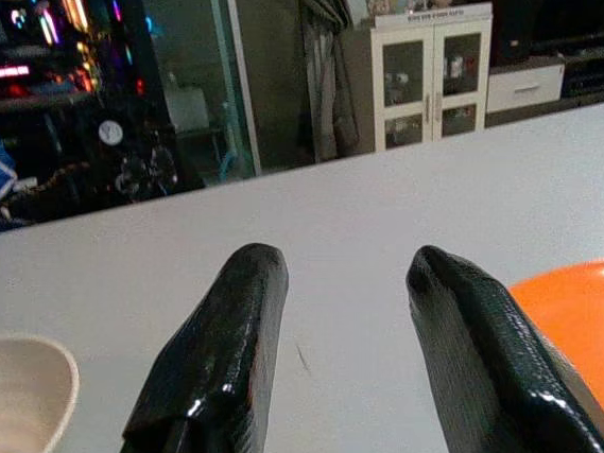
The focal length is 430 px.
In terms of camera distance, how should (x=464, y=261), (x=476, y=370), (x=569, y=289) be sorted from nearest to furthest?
(x=476, y=370), (x=464, y=261), (x=569, y=289)

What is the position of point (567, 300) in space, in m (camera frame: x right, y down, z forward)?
(0.192, 0.054, 0.306)

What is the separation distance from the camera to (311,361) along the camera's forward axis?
29.6 cm

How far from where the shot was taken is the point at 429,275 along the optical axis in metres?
0.089

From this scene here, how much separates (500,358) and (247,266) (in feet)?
0.151

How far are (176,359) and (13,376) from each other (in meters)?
0.247

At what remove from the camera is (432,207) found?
1.645 ft

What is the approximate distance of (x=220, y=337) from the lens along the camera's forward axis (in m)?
0.065

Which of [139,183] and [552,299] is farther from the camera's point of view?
[139,183]

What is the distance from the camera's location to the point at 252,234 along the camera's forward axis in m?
0.495

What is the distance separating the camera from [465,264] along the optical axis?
8.5cm

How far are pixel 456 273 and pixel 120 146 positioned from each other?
37.29 inches

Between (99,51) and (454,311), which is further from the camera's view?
(99,51)

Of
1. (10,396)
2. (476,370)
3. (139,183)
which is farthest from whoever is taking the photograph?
(139,183)

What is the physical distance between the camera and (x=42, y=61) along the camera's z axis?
105.6 centimetres

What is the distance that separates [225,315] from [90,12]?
1.215 meters

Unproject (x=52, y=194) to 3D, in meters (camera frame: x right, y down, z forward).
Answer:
(-0.481, -0.061, 0.846)

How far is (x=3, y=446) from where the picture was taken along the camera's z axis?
0.771 ft

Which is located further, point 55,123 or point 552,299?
point 55,123

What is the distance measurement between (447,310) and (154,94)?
1169 millimetres

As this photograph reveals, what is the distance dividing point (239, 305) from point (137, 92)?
1173 millimetres

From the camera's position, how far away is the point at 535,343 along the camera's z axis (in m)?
0.063

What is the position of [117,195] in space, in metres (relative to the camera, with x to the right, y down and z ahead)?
(-0.385, -0.064, 0.913)
